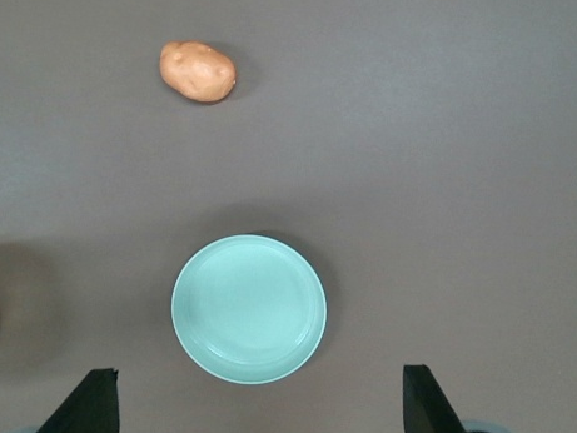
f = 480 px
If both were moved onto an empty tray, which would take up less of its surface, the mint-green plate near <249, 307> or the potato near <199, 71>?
the potato
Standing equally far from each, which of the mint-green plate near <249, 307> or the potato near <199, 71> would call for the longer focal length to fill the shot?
the potato
